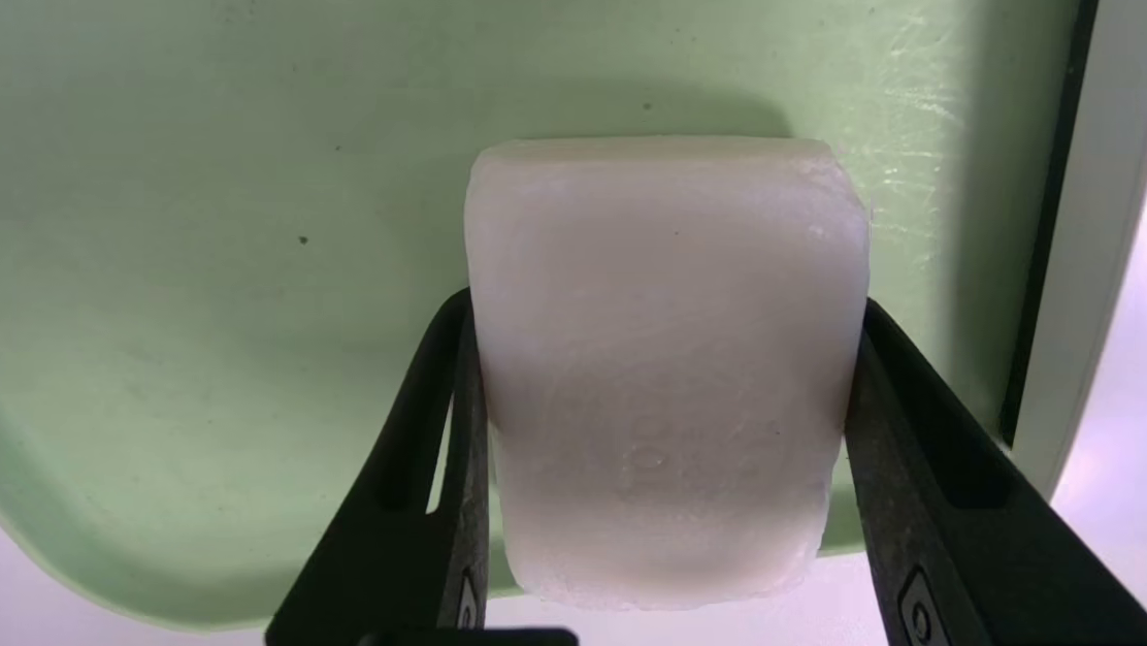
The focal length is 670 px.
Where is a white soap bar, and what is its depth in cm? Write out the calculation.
Location: (659, 369)
Opposite edges: (483, 372), (852, 372)
Size in the image = 852 - 483 = 369 px
Physical size ≈ 6.0 cm
Distance from the camera = focal length × physical size / size in the image = 670 × 6.0 / 369 = 10.9 cm
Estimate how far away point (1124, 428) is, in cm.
13.7
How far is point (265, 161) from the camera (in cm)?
11.7
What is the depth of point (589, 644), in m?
0.179
